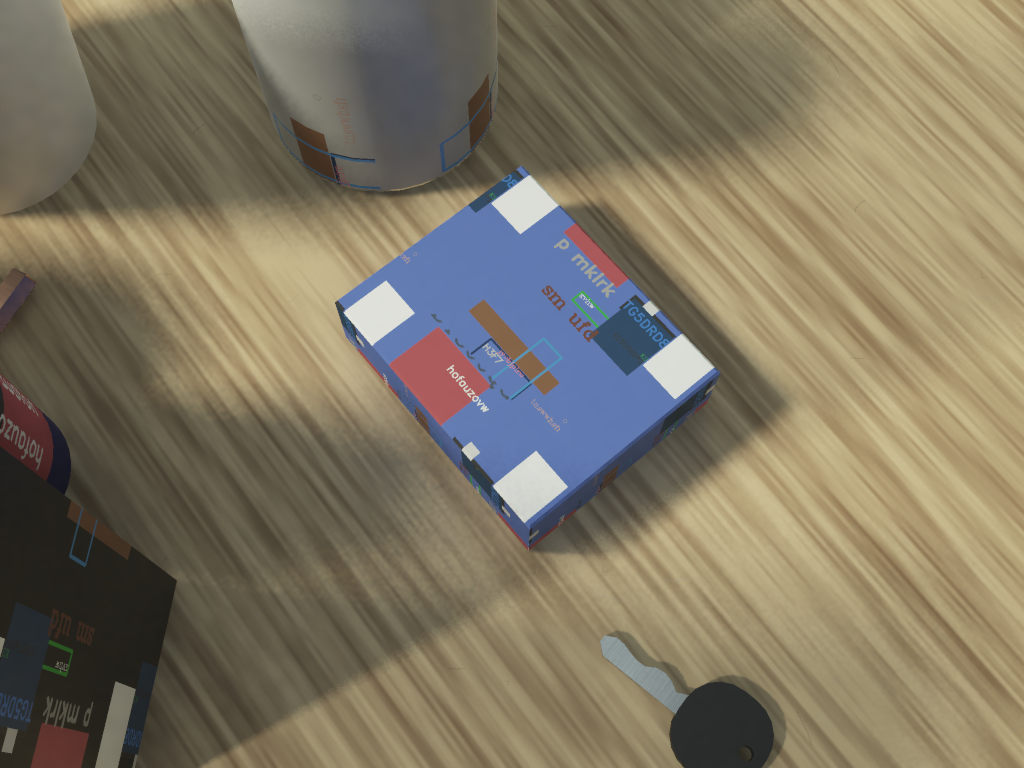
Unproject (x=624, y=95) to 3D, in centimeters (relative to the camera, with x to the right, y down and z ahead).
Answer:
(3.7, -9.4, 39.6)

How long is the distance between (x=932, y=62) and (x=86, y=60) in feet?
0.919

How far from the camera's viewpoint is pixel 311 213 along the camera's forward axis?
381 millimetres

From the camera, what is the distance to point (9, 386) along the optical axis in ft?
1.040

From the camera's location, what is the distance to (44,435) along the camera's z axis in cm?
33.3

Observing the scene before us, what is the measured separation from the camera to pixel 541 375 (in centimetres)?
33.3

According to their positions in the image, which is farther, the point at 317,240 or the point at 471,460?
the point at 317,240

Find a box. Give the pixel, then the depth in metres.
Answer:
[526,354], 0.335 metres

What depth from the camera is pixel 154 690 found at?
33.0 cm

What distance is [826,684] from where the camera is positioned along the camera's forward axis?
33.1 centimetres

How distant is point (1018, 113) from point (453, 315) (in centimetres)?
20.2

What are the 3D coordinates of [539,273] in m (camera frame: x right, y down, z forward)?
(0.008, -0.031, 0.344)

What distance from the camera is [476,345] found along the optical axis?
33.6 cm

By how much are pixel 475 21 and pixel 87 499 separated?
17.4cm

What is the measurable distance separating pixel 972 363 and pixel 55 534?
10.30 inches

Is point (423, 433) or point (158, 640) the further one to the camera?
point (423, 433)

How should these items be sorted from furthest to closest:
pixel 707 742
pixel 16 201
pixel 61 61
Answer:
1. pixel 16 201
2. pixel 61 61
3. pixel 707 742

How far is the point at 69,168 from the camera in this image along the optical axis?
1.249ft
